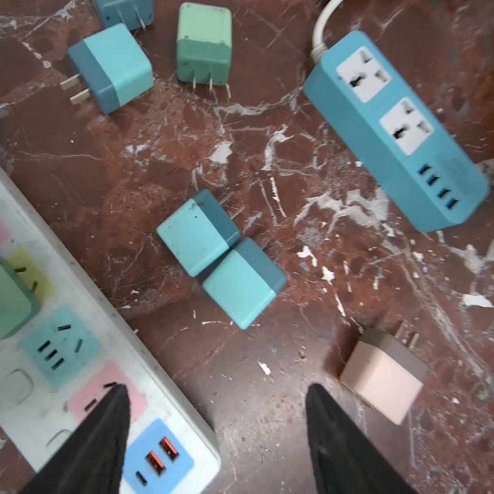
Q1. camera to the blue power strip at (429, 176) distance pls
A1. 21.5 cm

Q2. Find how much the blue power strip at (429, 176) is above or below the end effector axis, per the wrist camera.
A2. up 3.0 cm

Q3. hmm, the blue power strip at (429, 176)... left of my hand or right?
A3. right

